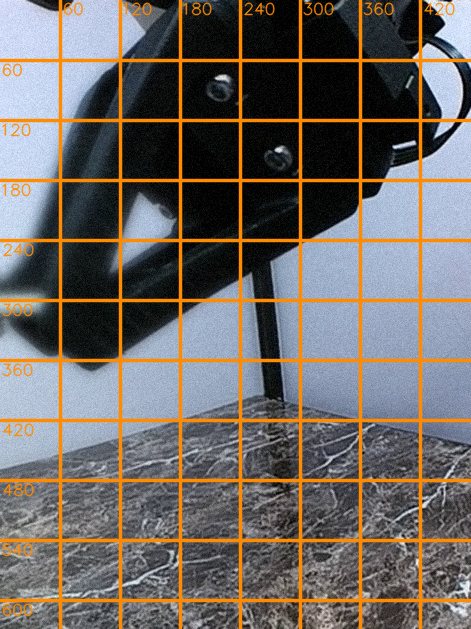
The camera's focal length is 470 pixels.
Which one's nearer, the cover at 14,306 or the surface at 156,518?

cover at 14,306

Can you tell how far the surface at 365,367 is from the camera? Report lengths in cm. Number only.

78.2

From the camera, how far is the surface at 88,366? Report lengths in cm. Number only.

8.5

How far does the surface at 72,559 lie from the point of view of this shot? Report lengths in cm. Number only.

40.8

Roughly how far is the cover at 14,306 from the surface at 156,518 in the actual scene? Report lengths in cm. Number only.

46.7

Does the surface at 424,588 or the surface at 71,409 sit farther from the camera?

surface at 71,409

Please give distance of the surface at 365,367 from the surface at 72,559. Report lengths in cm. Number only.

56.2

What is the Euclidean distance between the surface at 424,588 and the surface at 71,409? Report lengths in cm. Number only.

60.7

